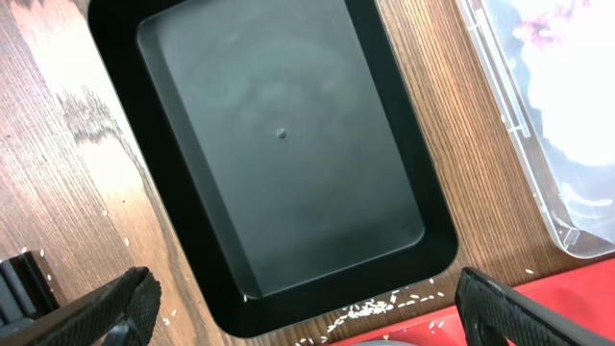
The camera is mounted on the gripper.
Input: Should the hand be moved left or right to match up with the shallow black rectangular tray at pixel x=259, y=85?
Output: left
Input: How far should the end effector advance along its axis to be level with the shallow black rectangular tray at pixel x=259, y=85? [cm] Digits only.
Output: 18.8
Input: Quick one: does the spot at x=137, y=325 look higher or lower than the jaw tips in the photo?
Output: lower
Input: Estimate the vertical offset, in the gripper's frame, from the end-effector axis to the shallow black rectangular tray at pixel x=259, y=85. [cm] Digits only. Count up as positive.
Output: 2.5
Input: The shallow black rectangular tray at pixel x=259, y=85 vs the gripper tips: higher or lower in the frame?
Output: higher
